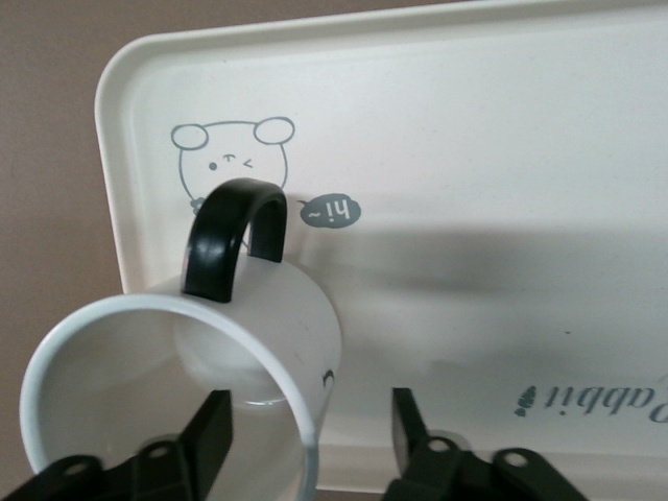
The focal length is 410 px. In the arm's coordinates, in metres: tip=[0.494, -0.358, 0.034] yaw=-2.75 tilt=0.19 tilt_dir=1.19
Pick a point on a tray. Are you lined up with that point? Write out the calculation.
Tray: pixel (521, 157)
Where the gripper would land: (311, 407)
Error right in the picture ≈ 0.085 m
Error up in the picture ≈ 0.099 m
Picture right, in the arm's axes = (cos(yaw), sin(yaw)) = (cos(-2.75), sin(-2.75)) = (-0.924, -0.382)
Picture up, in the arm's axes = (-sin(yaw), cos(yaw)) = (0.382, -0.924)
Move = error right × picture right + error up × picture up = 0.085 × (-0.924, -0.382) + 0.099 × (0.382, -0.924) = (-0.041, -0.124) m
Goal = tip + move = (0.494, -0.358) + (-0.041, -0.124) = (0.453, -0.482) m
Length of the move = √((-0.041)² + (-0.124)²) = 0.131 m
Lined up (within 0.02 m)? 0.131 ≥ 0.02, so no
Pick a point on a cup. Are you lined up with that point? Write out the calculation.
Cup: pixel (262, 313)
Where the gripper would land: (311, 407)
Error right in the picture ≈ -0.009 m
Error up in the picture ≈ 0.051 m
Picture right, in the arm's axes = (cos(yaw), sin(yaw)) = (cos(-2.75), sin(-2.75)) = (-0.924, -0.382)
Picture up, in the arm's axes = (-sin(yaw), cos(yaw)) = (0.382, -0.924)
Move = error right × picture right + error up × picture up = -0.009 × (-0.924, -0.382) + 0.051 × (0.382, -0.924) = (0.028, -0.044) m
Goal = tip + move = (0.494, -0.358) + (0.028, -0.044) = (0.522, -0.402) m
Length of the move = √(0.028² + (-0.044)²) = 0.052 m
Lined up (within 0.02 m)? 0.052 ≥ 0.02, so no
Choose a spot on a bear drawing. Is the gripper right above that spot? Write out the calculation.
Bear drawing: pixel (231, 157)
Where the gripper would land: (311, 407)
Error right in the picture ≈ -0.044 m
Error up in the picture ≈ 0.100 m
Picture right, in the arm's axes = (cos(yaw), sin(yaw)) = (cos(-2.75), sin(-2.75)) = (-0.924, -0.382)
Picture up, in the arm's axes = (-sin(yaw), cos(yaw)) = (0.382, -0.924)
Move = error right × picture right + error up × picture up = -0.044 × (-0.924, -0.382) + 0.100 × (0.382, -0.924) = (0.079, -0.076) m
Goal = tip + move = (0.494, -0.358) + (0.079, -0.076) = (0.573, -0.434) m
Length of the move = √(0.079² + (-0.076)²) = 0.110 m
Lined up (within 0.02 m)? 0.110 ≥ 0.02, so no
